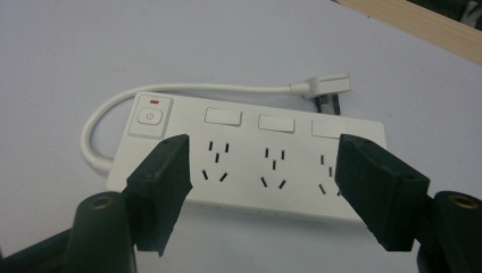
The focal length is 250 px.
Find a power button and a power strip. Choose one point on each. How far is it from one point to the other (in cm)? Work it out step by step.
Power button: at (149, 116), depth ≈ 19.5 cm
Power strip: at (265, 148), depth ≈ 19.2 cm
Offset across the image ≈ 9.5 cm
Depth offset = 19.5 − 19.2 = 0.3 cm
Straight-line distance = √(offset across the image² + depth offset²) = √(9.5² + 0.3²) = 9.5 cm
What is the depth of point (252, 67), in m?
0.253
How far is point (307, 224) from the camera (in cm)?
19.4
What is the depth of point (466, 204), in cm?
6.4
